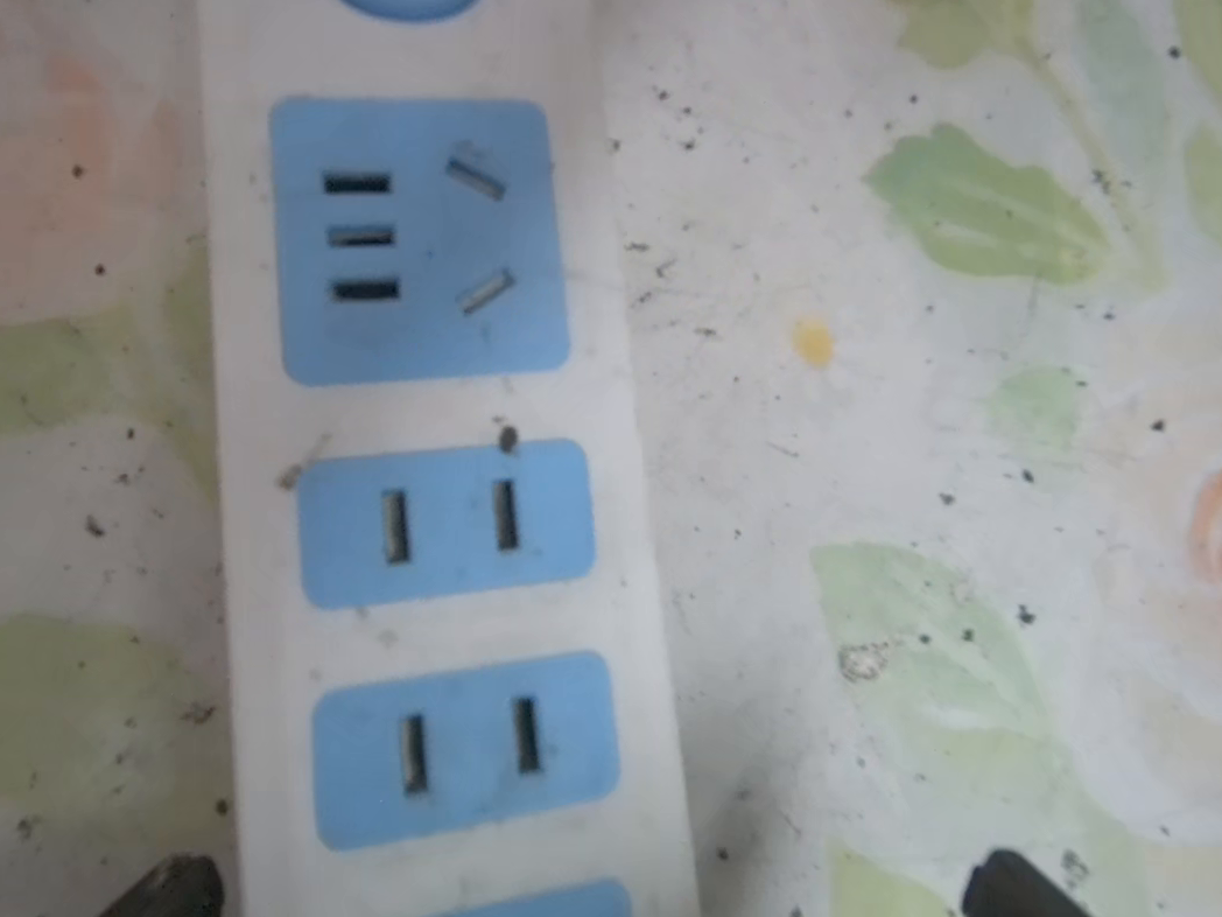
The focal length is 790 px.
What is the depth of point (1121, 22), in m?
0.167
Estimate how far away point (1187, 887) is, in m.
0.140
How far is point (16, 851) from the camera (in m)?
0.102
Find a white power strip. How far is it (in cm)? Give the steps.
Position in the image: (449, 533)
Endpoints: (223, 499), (642, 467)
Size in the image = √((642 - 223)² + (499 - 467)²) = 420 px
Physical size ≈ 4.9 cm
Depth = focal length × physical size / size in the image = 790 × 4.9 / 420 = 9.2 cm
